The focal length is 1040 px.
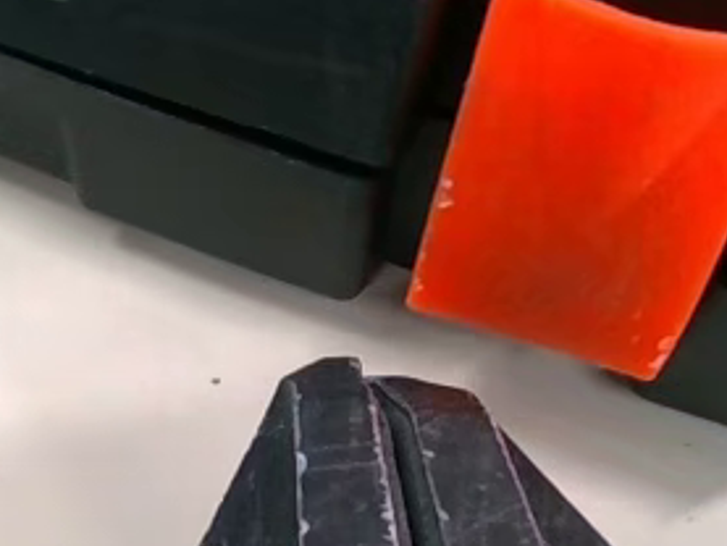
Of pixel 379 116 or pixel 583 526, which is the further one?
pixel 379 116

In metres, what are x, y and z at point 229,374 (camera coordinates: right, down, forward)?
(-0.016, 0.012, 0.126)

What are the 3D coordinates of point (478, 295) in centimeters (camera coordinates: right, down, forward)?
(1.2, 0.3, 11.3)

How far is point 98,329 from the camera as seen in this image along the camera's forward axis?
12.6 centimetres

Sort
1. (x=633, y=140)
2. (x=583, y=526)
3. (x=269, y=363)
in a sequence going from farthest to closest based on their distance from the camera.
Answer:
(x=269, y=363) → (x=633, y=140) → (x=583, y=526)

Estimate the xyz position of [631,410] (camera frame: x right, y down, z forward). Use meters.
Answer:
(0.034, 0.017, 0.131)

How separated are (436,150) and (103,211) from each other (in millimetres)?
49

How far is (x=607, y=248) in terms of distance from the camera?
10.5cm

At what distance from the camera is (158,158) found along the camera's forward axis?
0.123m

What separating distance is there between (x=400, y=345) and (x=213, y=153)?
0.034 m

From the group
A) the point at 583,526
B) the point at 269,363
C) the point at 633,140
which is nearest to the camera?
the point at 583,526

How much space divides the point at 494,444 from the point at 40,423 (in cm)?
5.9

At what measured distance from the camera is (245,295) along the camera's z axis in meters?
0.134

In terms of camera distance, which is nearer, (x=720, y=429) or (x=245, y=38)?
(x=245, y=38)

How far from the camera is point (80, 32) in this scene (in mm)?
111

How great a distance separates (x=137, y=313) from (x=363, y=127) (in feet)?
0.134

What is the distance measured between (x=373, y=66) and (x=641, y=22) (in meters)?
0.025

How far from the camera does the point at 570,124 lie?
9.8cm

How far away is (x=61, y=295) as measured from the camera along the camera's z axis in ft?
0.421

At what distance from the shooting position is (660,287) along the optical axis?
0.106 metres

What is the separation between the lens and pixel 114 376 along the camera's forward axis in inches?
4.78

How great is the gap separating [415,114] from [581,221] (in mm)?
20

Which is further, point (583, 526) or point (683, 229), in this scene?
point (683, 229)
